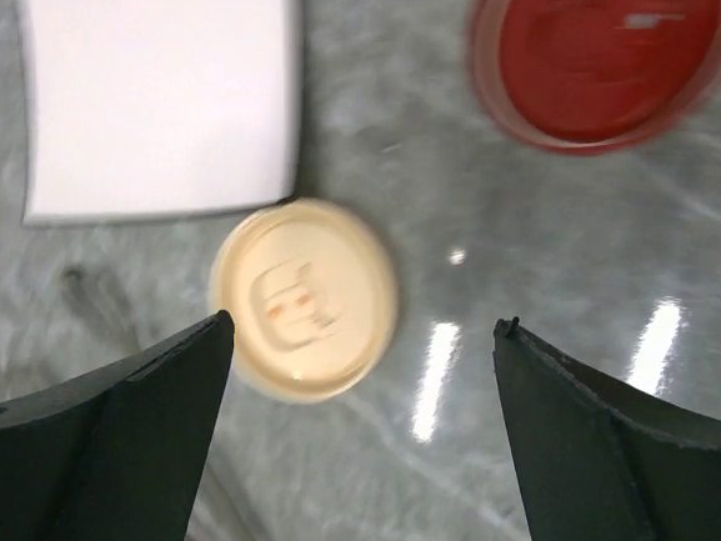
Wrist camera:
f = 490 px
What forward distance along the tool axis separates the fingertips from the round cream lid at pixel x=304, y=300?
94mm
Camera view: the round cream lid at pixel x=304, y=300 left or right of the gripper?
Left
